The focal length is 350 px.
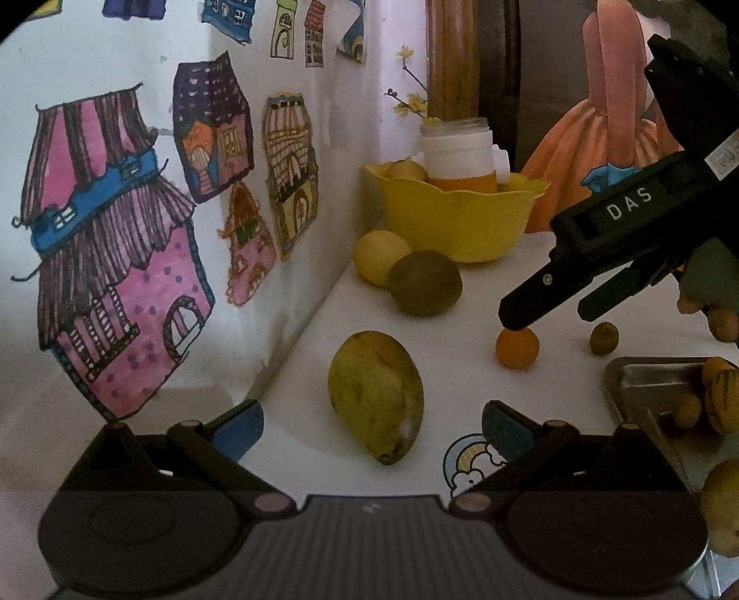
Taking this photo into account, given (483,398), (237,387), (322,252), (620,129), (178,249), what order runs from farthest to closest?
1. (620,129)
2. (322,252)
3. (483,398)
4. (237,387)
5. (178,249)

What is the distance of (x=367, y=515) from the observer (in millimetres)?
55

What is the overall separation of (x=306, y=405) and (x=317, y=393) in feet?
0.04

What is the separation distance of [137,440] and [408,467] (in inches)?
5.43

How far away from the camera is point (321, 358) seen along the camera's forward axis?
245mm

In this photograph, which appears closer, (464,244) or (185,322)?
(185,322)

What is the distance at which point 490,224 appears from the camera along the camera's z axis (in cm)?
31.9

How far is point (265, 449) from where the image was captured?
177 millimetres

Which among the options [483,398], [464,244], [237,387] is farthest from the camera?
[464,244]

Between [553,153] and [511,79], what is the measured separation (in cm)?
17.8

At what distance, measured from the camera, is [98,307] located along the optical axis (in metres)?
0.09

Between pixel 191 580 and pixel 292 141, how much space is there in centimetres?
22.4

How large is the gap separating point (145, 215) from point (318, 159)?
170 mm

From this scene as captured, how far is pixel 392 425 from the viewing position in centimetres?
16.1

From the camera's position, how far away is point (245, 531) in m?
0.05

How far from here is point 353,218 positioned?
0.35 m

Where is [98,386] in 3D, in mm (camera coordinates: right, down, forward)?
(-92, 22, 86)

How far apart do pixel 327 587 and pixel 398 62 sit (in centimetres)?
51.5

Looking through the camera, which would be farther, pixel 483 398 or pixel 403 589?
pixel 483 398

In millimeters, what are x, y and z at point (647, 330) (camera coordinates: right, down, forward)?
(289, 11, 271)

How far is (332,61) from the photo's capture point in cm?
23.2

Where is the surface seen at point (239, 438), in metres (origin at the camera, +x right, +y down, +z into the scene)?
(-0.048, 0.043, 0.113)

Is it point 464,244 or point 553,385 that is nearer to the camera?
point 553,385
